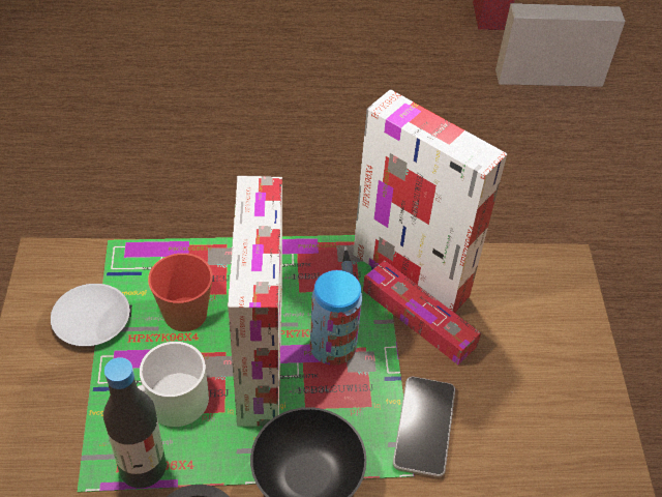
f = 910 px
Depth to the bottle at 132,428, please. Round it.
1.1 m

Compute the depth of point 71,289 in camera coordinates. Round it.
1.3 m

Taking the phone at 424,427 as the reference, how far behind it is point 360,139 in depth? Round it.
1.7 m

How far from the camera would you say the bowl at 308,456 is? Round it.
1.2 m

